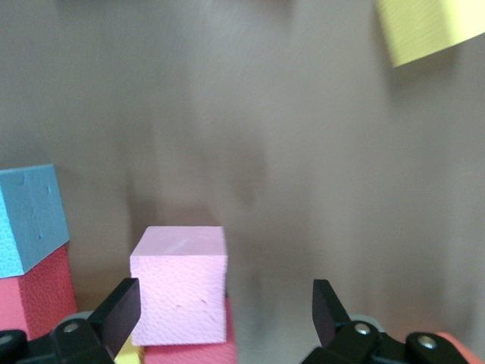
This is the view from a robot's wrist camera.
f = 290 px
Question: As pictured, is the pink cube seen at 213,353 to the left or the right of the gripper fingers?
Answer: left

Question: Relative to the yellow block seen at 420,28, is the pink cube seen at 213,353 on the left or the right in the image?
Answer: left

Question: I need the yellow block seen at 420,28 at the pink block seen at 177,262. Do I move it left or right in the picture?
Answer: left

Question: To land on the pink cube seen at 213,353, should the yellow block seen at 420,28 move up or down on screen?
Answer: down

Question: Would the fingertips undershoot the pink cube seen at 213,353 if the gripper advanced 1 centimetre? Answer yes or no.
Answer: Yes.

